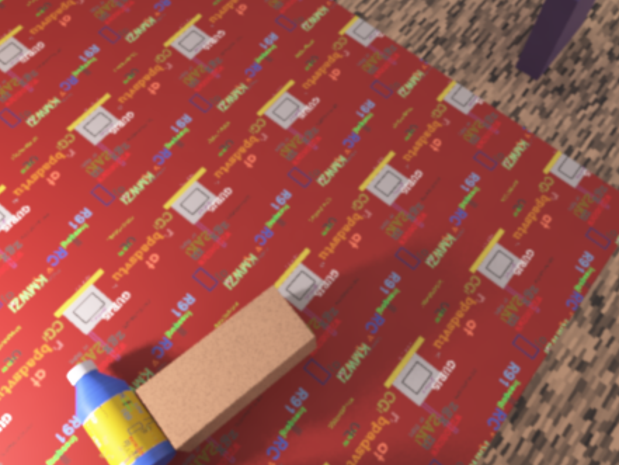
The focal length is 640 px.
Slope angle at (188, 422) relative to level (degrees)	0 degrees
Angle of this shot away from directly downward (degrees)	20 degrees
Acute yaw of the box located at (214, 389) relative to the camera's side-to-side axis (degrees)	38 degrees
